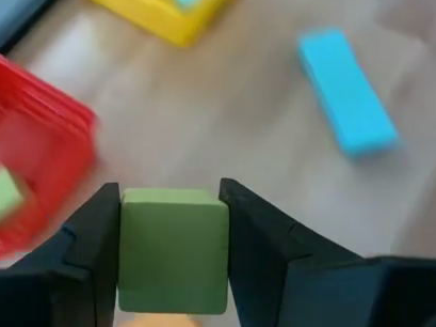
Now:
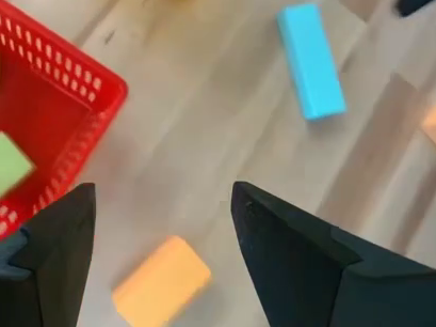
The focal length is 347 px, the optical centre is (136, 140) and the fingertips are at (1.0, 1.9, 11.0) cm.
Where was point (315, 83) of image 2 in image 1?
[347, 111]
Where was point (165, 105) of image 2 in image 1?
[169, 145]
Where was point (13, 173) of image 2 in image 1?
[5, 204]
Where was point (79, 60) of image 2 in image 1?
[57, 99]
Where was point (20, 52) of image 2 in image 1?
[33, 107]
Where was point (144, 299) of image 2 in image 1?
out of view
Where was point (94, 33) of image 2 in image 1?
[104, 88]
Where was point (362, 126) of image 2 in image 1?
out of view
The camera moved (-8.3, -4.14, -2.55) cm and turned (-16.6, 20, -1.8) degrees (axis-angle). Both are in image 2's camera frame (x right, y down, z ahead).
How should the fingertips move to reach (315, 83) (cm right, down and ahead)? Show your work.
In image 1: (347, 111)
Lens distortion: small
Corrected for the turn = (347, 111) rotated by (16.6, -20, 1.8) degrees = (215, 19)
Parallax in x = 215 - 315 = -100 px
Pixels from centre = 215 - 136 = 79 px
Depth = (focal length * move right - pixels from centre * move ahead) / parallax = (347 * (-8.3) - 79 * (-2.55)) / (-100) = (-2880.1 - (-201.45)) / (-100) = -2678.65 / (-100) = 26.8 cm
Right of the camera = (x - centre x) * depth / focal length = (315 - 136) * 26.8 / 347 = 13.8 cm
Down from the camera = (y - centre y) * depth / focal length = (83 - 140) * 26.8 / 347 = -4.4 cm
Offset = (right, down, depth) - fingertips = (13.8, -4.4, 26.8) - (1.0, 1.9, 11.0) = (12.8, -6.3, 15.8) cm
Would closing now pinch that exact spot? no
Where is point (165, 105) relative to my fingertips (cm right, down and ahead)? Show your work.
In image 1: (169, 145)
Lens distortion: small
Corrected for the turn = (169, 145) rotated by (16.6, -20, 1.8) degrees = (45, 39)
Parallax in x = 45 - 165 = -120 px
Pixels from centre = 45 - 136 = -91 px
Depth = (focal length * move right - pixels from centre * move ahead) / parallax = (347 * (-8.3) - (-91) * (-2.55)) / (-120) = (-2880.1 - 232.05) / (-120) = -3112.15 / (-120) = 25.9 cm
Right of the camera = (x - centre x) * depth / focal length = (165 - 136) * 25.9 / 347 = 2.2 cm
Down from the camera = (y - centre y) * depth / focal length = (105 - 140) * 25.9 / 347 = -2.6 cm
Offset = (right, down, depth) - fingertips = (2.2, -2.6, 25.9) - (1.0, 1.9, 11.0) = (1.2, -4.5, 14.9) cm
Would closing now pinch that exact spot? no
